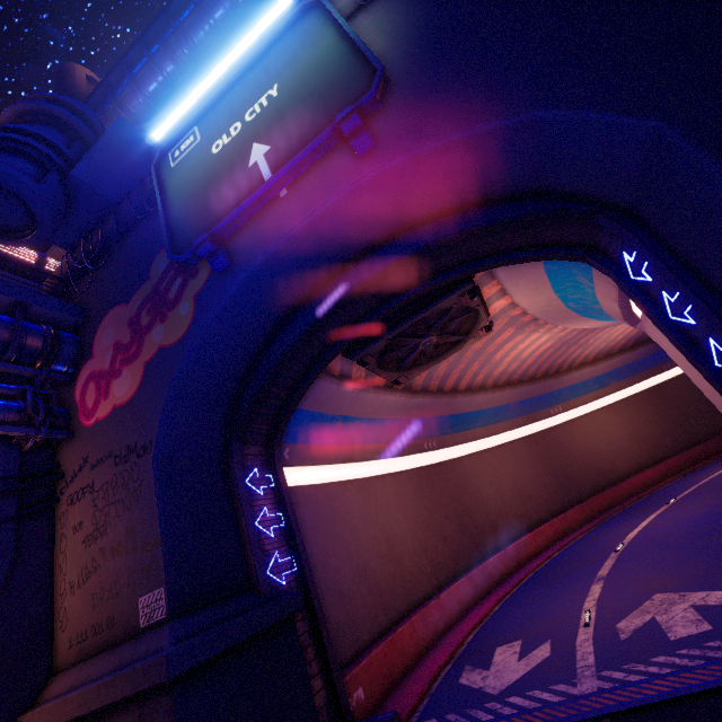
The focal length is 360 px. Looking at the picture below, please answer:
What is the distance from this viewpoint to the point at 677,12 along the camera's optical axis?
6.49 metres

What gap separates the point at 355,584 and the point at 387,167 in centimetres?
1516

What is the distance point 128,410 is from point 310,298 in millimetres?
6560

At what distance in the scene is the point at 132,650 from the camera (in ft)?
26.5

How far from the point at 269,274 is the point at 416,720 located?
43.5 feet

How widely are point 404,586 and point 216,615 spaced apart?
10.9 metres

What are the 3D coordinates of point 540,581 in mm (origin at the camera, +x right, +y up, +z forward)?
(9026, -11064, 18109)

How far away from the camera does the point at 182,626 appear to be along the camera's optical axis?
26.3 ft

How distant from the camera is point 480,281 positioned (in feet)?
48.6

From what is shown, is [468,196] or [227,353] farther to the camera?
[227,353]

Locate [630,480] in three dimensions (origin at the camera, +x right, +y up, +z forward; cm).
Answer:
(2335, -1033, 3133)

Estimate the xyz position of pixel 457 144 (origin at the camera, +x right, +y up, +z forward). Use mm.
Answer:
(2221, 4975, 8312)

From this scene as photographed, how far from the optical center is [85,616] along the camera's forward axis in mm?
9398

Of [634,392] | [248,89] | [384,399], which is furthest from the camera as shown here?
[634,392]

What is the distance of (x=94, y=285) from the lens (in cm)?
1402

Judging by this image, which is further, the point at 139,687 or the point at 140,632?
the point at 140,632

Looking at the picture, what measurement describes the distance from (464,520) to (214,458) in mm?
17708

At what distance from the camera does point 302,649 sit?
10.5 meters

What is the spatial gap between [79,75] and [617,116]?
170 ft

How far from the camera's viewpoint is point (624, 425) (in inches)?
1371

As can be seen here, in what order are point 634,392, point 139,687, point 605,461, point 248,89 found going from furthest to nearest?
point 634,392, point 605,461, point 248,89, point 139,687

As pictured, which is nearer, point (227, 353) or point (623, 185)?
point (623, 185)

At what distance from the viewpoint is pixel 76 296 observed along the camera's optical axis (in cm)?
1450
